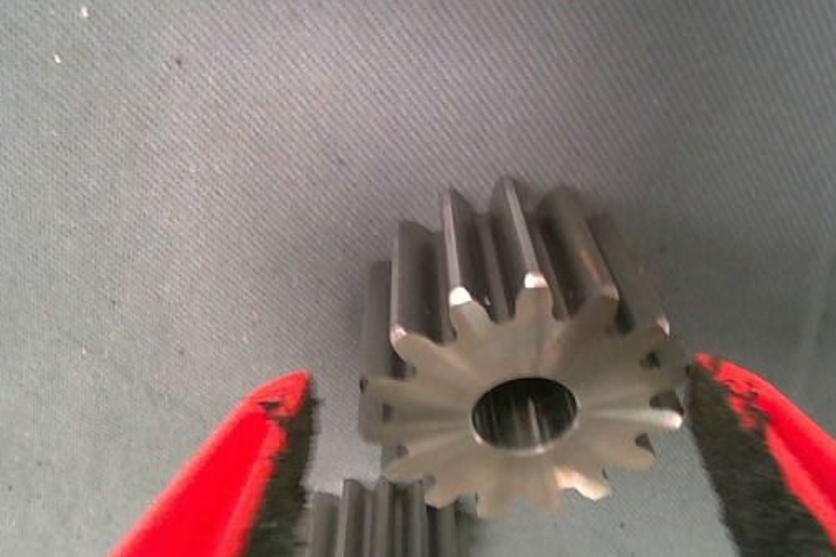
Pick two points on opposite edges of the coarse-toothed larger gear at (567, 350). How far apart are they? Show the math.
Physical span ≈ 4.3 cm
Endpoints: (365, 342), (682, 356)
Apparent span = sqrt((682 - 365)^2 + (356 - 342)^2) = 317 px
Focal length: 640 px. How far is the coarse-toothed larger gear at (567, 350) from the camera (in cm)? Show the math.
Distance = focal length * physical span / apparent span = 640 * 4.3 / 317 = 8.7 cm
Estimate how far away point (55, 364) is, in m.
0.119
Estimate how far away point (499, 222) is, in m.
0.092
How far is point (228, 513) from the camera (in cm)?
6.4
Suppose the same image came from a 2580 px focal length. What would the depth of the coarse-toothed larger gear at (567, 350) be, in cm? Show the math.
Distance = focal length * physical span / apparent span = 2580 * 4.3 / 317 = 35.0 cm
